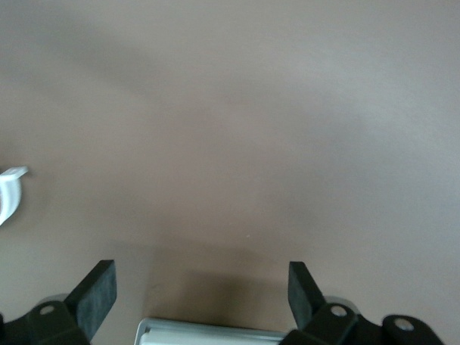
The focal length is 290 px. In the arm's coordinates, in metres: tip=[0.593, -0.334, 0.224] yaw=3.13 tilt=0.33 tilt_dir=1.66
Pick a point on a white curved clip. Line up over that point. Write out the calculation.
White curved clip: at (8, 184)
Spot straight below the gripper: (205, 141)
Offset right in the image: about -0.258 m
Offset up in the image: about -0.044 m
Image right, in the arm's axes = (cos(yaw), sin(yaw)) = (cos(3.13), sin(3.13)) = (-1.000, 0.012)
Image up, in the arm's axes = (-sin(yaw), cos(yaw)) = (-0.012, -1.000)
Move = offset right * image right + offset up * image up = -0.258 * (-1.000, 0.012) + (-0.044) * (-0.012, -1.000) = (0.259, 0.041) m
Goal = tip + move = (0.593, -0.334) + (0.259, 0.041) = (0.852, -0.293) m
Distance to move = sqrt(0.259^2 + 0.041^2) = 0.262 m
Already lined up (within 0.02 m)? 0.262 >= 0.02, so no
